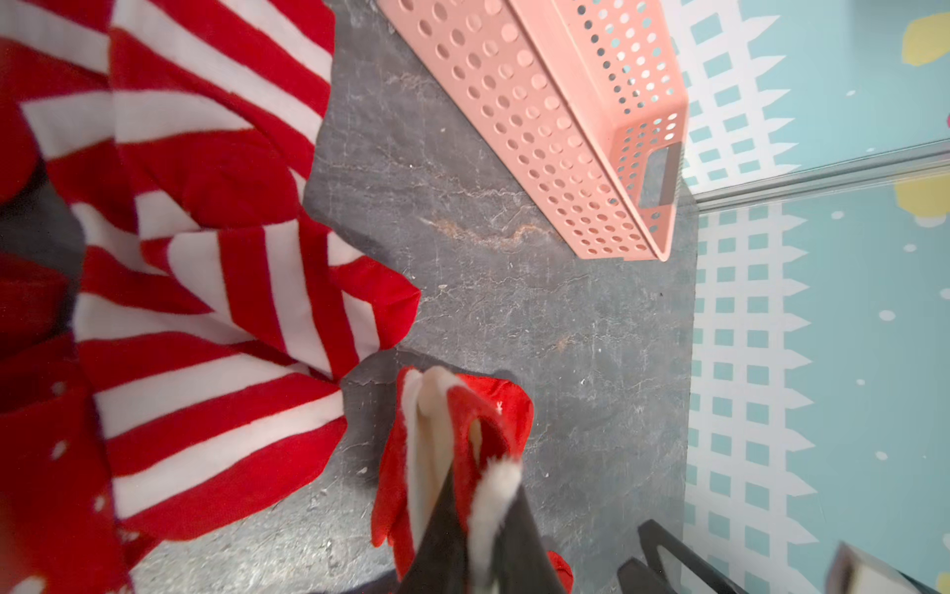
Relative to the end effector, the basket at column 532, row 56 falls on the right.
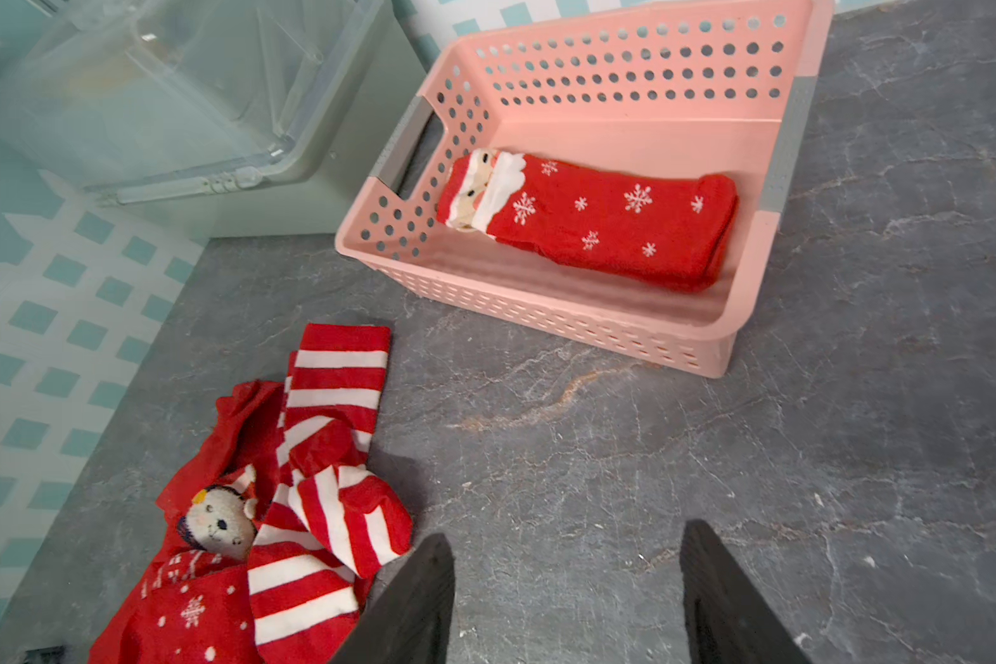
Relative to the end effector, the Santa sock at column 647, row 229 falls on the right.
